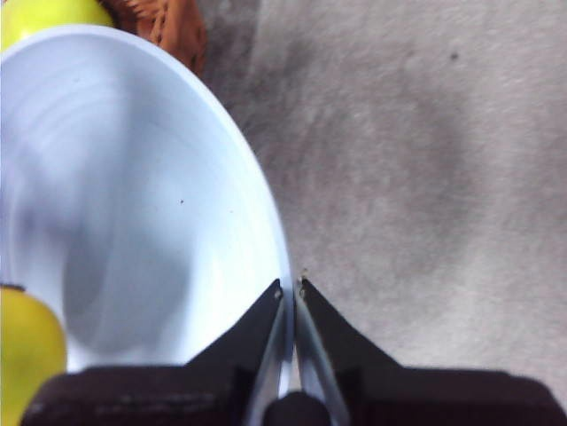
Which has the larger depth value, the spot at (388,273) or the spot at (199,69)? spot at (199,69)
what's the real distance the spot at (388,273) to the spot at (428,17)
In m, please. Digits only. 0.147
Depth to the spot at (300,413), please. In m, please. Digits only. 0.067
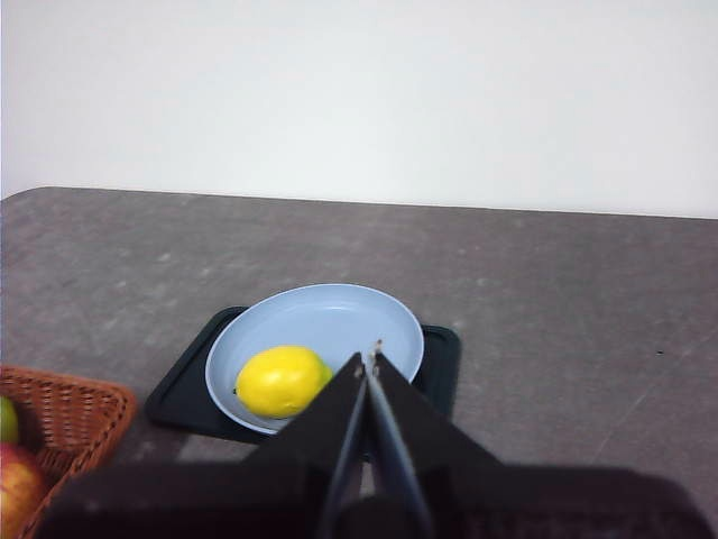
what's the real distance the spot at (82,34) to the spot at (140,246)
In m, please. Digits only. 0.354
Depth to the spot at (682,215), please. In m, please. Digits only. 0.689
